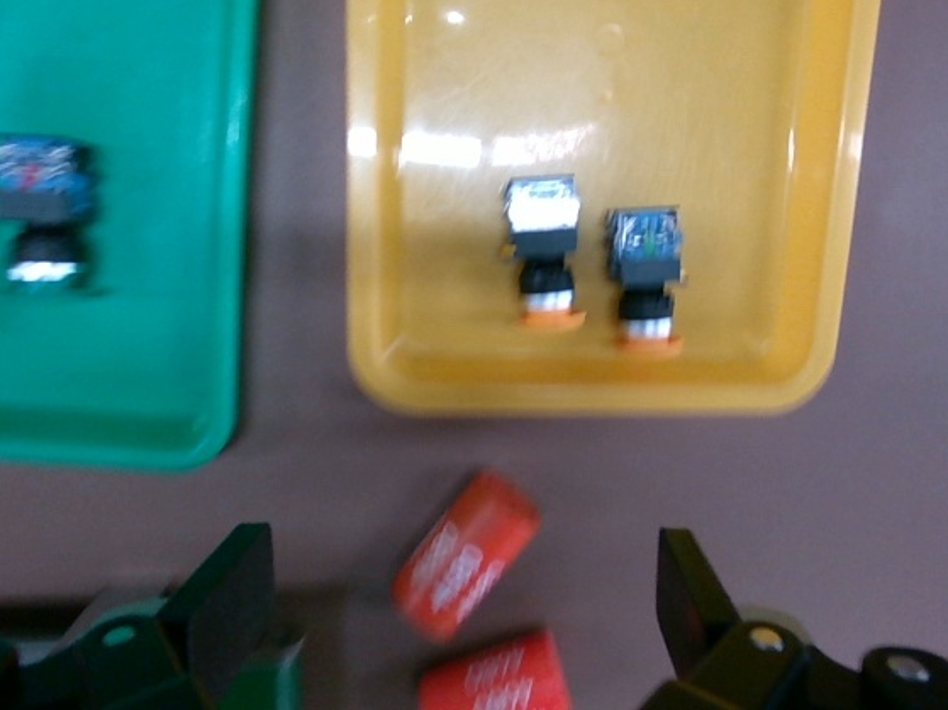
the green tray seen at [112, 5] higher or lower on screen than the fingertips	higher
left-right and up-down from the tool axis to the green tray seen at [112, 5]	left 0.185 m, up 0.188 m
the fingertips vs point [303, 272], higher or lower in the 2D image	lower
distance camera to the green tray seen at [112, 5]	0.319 m
